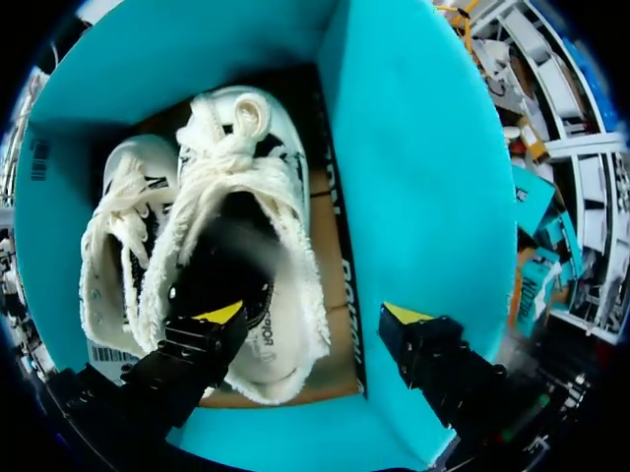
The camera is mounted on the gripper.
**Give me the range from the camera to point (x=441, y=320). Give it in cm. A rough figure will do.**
Point (x=441, y=320) sits about 7 centimetres away.

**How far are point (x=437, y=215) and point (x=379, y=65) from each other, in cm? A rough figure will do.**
Approximately 7 centimetres.

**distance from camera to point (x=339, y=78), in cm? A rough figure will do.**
Roughly 11 centimetres.

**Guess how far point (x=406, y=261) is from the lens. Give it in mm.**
It's roughly 95 millimetres from the lens.

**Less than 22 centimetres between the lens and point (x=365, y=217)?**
Yes.

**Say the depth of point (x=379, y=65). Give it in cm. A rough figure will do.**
I'd estimate 7 centimetres.

